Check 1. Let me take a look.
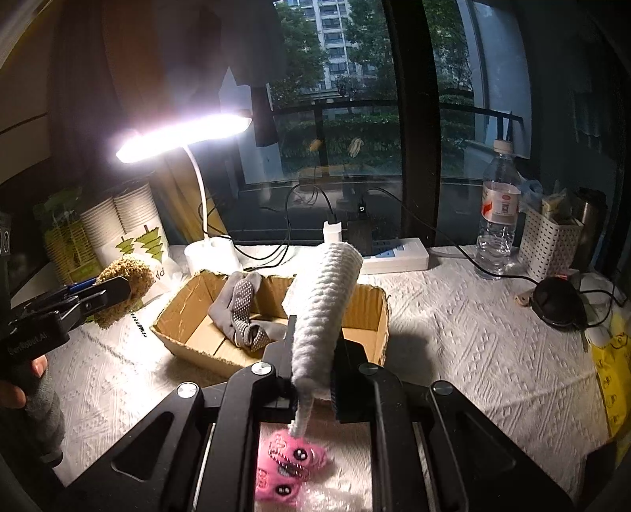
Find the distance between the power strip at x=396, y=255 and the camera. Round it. 39 cm
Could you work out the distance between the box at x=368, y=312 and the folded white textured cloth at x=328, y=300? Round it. 20 cm
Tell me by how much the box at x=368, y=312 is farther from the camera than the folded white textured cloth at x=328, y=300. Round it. 18 cm
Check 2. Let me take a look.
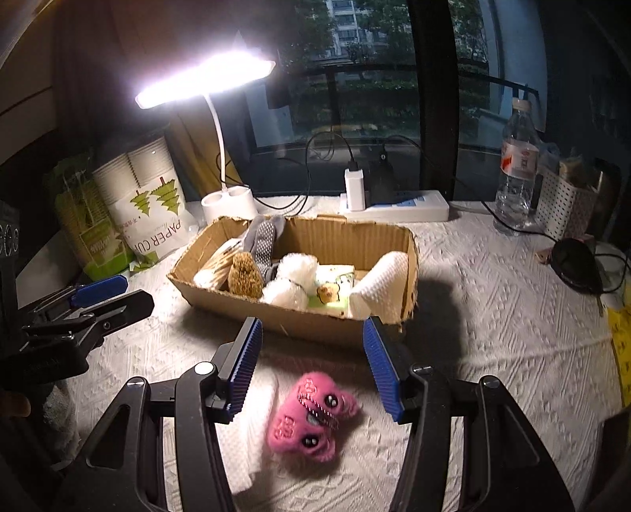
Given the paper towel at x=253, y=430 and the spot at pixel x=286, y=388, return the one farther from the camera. the spot at pixel x=286, y=388
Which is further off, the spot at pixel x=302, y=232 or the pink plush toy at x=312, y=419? the spot at pixel x=302, y=232
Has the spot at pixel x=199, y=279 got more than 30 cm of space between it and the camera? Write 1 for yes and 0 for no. 0
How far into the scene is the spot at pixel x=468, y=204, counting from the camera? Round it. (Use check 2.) 40 cm
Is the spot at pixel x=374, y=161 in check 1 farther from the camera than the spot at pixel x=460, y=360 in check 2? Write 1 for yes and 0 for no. 1
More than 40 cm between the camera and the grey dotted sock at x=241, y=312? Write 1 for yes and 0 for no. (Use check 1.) 0
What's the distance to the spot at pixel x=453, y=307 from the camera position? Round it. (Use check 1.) 30 cm
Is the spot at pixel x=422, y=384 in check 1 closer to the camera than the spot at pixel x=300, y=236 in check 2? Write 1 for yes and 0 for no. 1
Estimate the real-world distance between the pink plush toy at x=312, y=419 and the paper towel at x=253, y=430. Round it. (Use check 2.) 6 cm
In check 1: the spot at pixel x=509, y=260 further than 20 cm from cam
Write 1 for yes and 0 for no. 1
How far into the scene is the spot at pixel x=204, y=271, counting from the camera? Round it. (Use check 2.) 26 cm
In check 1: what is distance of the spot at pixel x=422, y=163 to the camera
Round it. 42 cm
